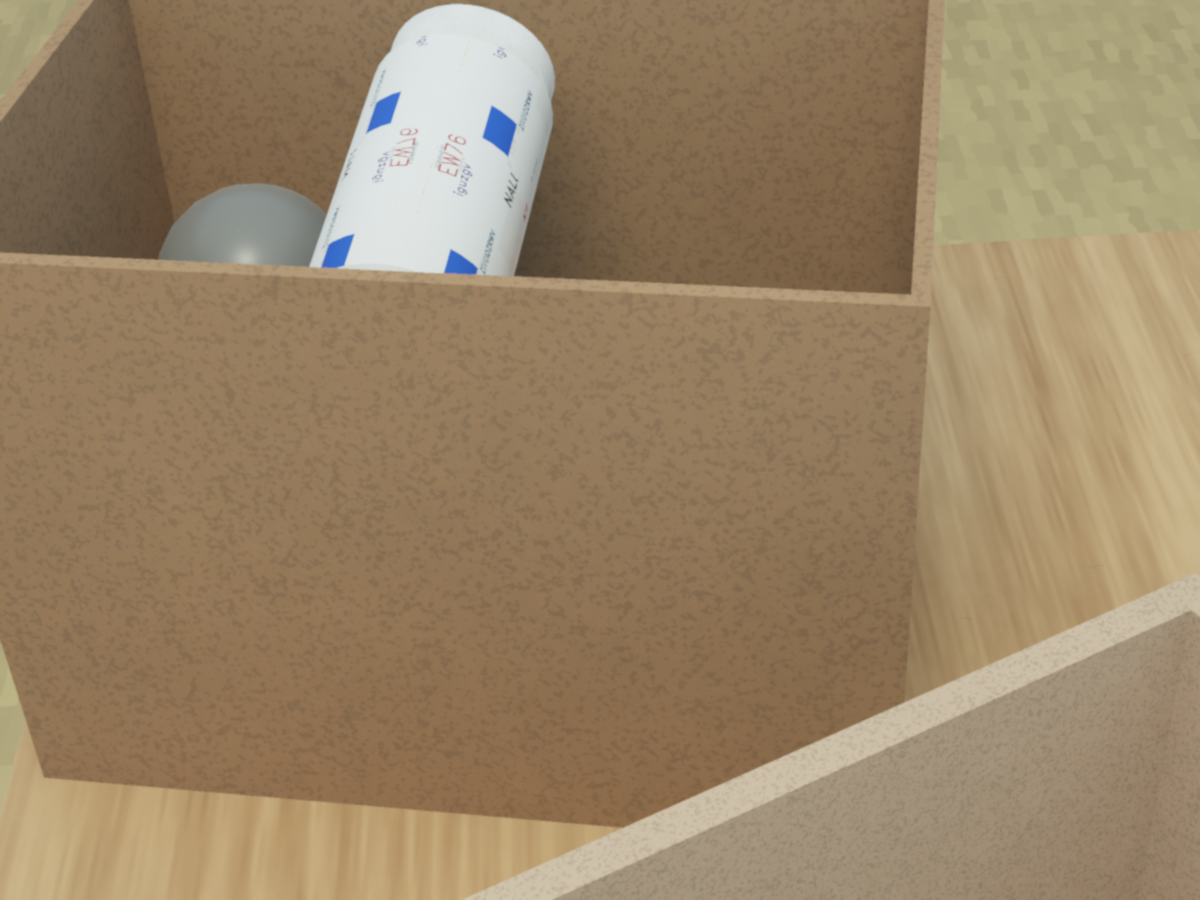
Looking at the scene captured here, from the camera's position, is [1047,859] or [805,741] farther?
[805,741]

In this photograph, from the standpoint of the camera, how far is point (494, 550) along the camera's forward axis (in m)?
0.621

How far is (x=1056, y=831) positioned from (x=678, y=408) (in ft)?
0.509

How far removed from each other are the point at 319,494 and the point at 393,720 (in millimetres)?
98

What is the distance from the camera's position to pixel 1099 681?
515 millimetres

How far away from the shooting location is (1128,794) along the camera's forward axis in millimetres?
553

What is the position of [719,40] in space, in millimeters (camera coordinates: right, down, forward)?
(42, -145, 718)

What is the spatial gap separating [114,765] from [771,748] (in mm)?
233

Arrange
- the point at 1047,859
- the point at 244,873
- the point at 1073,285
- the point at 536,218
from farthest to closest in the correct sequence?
1. the point at 1073,285
2. the point at 536,218
3. the point at 244,873
4. the point at 1047,859

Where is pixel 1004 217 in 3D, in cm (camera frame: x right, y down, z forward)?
(50.7, -29.1, 254.3)

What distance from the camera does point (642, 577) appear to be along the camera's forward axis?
2.028 feet

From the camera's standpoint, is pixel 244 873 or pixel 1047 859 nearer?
pixel 1047 859

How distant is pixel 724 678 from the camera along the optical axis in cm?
64.0

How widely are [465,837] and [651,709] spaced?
88mm

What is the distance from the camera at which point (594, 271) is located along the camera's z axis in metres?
0.787

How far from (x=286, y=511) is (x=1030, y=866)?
0.801 feet

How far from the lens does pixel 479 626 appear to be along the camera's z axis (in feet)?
2.106

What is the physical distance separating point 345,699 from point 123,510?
0.099 metres

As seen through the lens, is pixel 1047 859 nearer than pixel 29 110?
Yes

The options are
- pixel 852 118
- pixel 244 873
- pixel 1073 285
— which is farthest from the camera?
pixel 1073 285

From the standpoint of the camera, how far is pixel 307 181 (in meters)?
0.781

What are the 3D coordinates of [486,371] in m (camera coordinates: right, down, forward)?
(-0.032, -0.022, 0.578)

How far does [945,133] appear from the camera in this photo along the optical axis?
8.899 ft
